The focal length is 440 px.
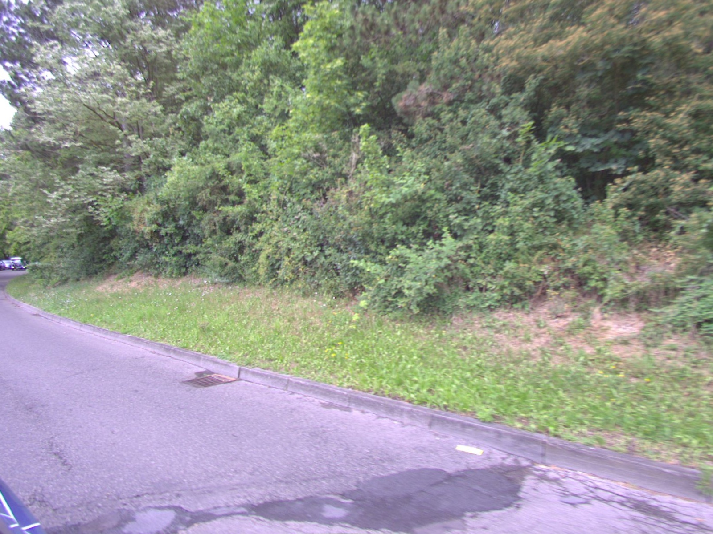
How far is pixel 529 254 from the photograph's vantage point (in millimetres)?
6021

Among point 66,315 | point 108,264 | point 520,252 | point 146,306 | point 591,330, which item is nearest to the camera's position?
point 591,330

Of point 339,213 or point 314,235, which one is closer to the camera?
point 339,213

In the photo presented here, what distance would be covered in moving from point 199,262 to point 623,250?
1107cm

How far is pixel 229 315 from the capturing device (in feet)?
25.8

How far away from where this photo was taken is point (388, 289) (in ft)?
22.6

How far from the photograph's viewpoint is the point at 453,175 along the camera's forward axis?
6.95 meters

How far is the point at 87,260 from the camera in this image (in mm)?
19235

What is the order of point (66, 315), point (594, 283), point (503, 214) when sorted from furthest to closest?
1. point (66, 315)
2. point (503, 214)
3. point (594, 283)

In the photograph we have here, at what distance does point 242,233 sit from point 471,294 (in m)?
6.62

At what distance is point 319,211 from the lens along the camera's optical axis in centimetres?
847

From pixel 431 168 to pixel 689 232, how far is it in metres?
3.44

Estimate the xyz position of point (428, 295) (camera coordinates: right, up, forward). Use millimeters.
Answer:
(1059, -404, 6590)

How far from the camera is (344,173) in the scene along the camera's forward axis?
25.0 ft

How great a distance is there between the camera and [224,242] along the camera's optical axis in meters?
11.0

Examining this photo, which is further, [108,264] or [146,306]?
[108,264]

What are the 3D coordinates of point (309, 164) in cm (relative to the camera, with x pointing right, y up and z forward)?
(-91, 193, 861)

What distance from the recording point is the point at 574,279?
5.67 metres

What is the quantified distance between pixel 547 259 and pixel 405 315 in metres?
2.00

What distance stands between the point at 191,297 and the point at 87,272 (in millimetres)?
12134

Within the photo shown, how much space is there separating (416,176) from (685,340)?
12.4 ft

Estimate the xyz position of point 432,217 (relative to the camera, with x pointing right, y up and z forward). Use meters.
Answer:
(1.18, 0.74, 6.92)
